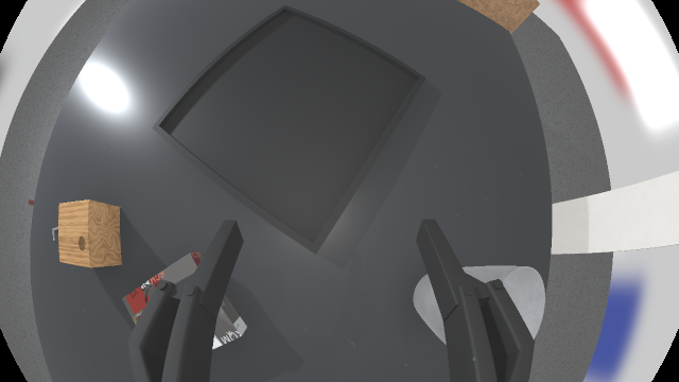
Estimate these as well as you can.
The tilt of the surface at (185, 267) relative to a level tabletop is 0 degrees.
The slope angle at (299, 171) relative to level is 0 degrees.
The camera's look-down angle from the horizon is 76 degrees.
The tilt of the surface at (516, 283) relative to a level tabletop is 86 degrees.
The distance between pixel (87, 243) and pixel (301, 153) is 27.6 centimetres.
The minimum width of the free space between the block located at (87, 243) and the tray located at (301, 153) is 11.1 centimetres.
